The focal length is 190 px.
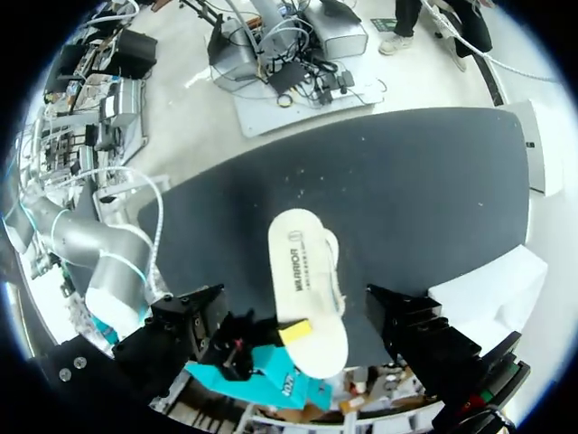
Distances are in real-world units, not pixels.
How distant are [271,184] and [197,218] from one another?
206mm

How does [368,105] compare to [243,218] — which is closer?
[243,218]

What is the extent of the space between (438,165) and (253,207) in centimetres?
37.2

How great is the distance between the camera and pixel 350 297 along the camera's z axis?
393 millimetres

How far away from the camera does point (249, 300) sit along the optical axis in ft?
1.490

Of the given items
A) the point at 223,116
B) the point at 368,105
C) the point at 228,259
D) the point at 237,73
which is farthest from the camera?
the point at 223,116

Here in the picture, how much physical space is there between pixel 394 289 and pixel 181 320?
0.417m

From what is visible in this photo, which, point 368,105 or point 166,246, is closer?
point 166,246

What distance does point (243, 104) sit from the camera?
89.9cm

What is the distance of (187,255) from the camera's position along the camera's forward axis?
45.5 cm

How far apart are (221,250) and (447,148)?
0.533m

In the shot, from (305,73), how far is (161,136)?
48.36 inches

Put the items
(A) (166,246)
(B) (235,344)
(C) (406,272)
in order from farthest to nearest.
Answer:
(A) (166,246), (C) (406,272), (B) (235,344)

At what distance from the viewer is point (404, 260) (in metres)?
0.343

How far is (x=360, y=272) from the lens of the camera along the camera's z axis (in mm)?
370

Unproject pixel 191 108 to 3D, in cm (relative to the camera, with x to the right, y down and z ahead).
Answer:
(-77.4, -83.5, 104.2)

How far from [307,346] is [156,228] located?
20.32 inches

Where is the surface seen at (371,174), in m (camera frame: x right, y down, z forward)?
(0.129, -0.085, 0.309)

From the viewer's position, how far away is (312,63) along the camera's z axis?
74.5cm

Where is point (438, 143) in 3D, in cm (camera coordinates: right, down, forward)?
(26.2, -15.0, 26.0)

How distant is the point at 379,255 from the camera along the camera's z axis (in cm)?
35.1

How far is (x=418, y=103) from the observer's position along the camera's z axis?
0.749 metres

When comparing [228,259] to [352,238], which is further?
[228,259]
